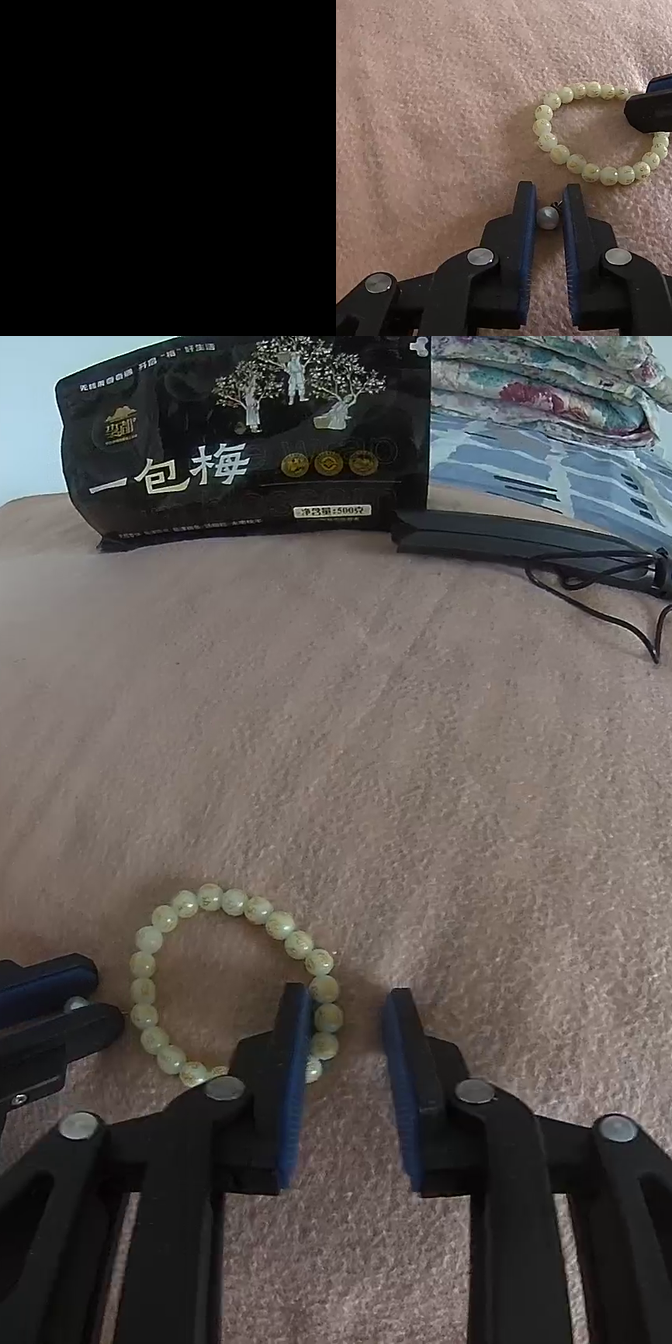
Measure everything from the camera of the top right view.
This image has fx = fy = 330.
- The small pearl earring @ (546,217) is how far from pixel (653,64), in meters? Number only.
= 0.11
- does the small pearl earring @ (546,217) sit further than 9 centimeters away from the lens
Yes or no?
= yes
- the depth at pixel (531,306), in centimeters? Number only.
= 11
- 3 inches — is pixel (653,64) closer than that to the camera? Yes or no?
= no
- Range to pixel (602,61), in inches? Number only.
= 6
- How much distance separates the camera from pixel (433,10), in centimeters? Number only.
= 18
